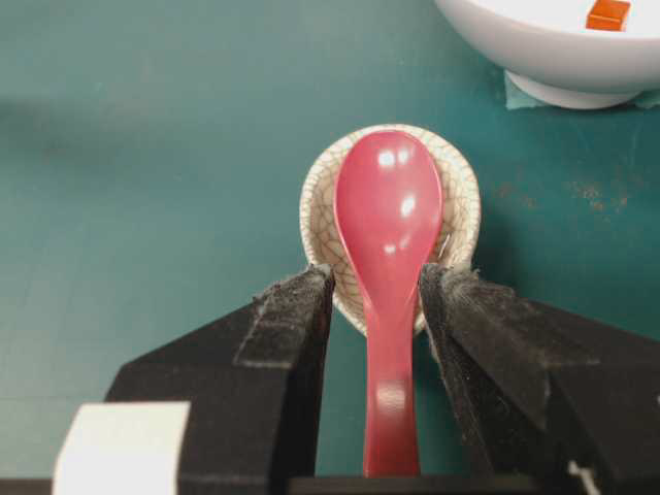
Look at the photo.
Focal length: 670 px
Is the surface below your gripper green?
Yes, the surface below your gripper is a dark green.
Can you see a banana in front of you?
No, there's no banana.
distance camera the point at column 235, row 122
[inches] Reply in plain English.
Looks like 11.8 in.
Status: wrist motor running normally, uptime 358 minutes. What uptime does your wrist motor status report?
358 minutes
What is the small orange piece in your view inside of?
The small orange piece is in the white bowl.
